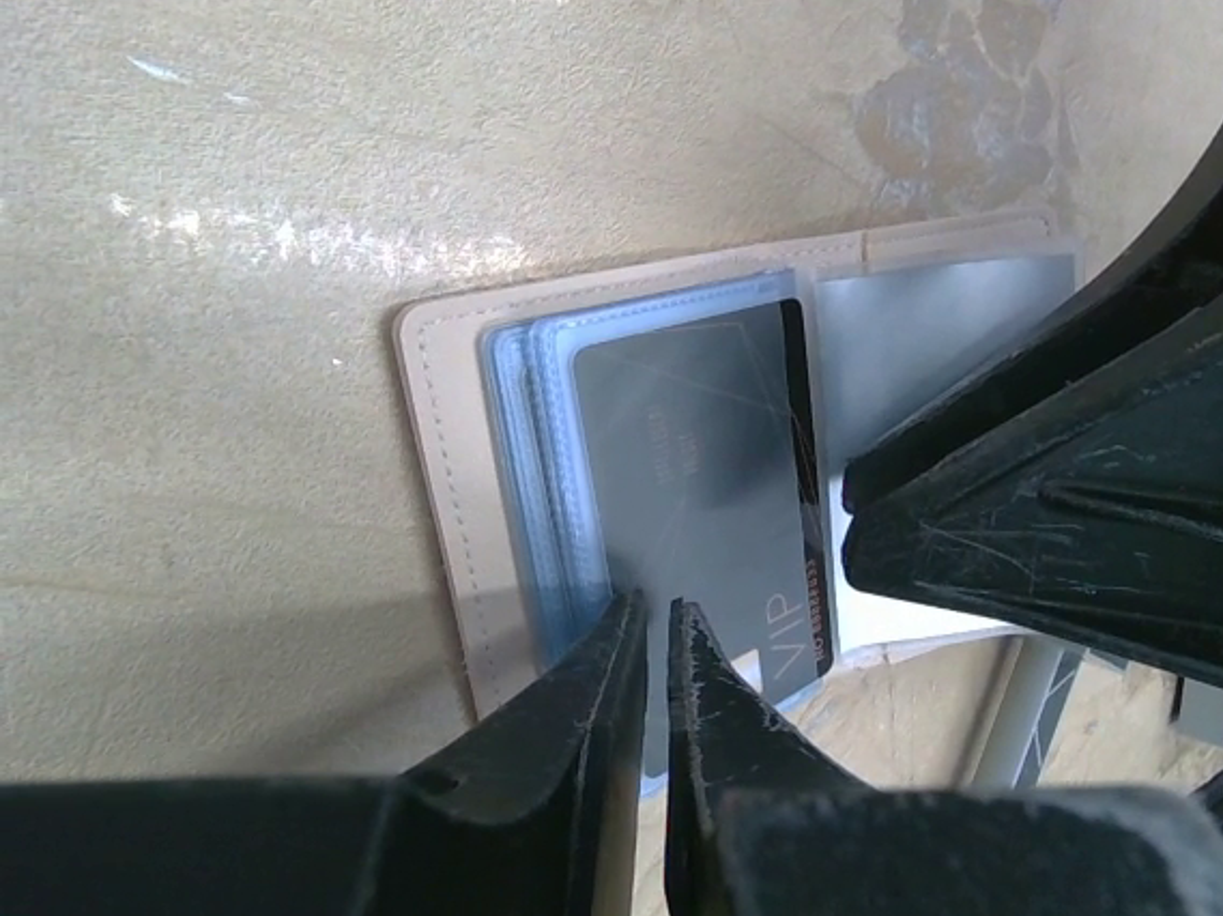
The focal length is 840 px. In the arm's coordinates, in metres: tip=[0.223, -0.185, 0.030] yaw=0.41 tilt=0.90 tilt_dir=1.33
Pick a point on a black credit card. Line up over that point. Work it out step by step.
Black credit card: at (695, 411)
Spot straight below the gripper: (597, 589)
Offset right in the picture: about 0.014 m
Offset up in the picture: about 0.035 m
Picture right, in the arm's axes = (cos(yaw), sin(yaw)) = (cos(0.41), sin(0.41)) = (0.917, 0.399)
Picture up, in the arm's axes = (-sin(yaw), cos(yaw)) = (-0.399, 0.917)
Move = offset right * picture right + offset up * picture up = 0.014 * (0.917, 0.399) + 0.035 * (-0.399, 0.917) = (-0.001, 0.038) m
New position = tip + move = (0.223, -0.185) + (-0.001, 0.038) = (0.222, -0.147) m
Length of the move = sqrt((-0.001)^2 + 0.038^2) = 0.038 m
Lined up already (within 0.02 m)? 0.038 >= 0.02, so no
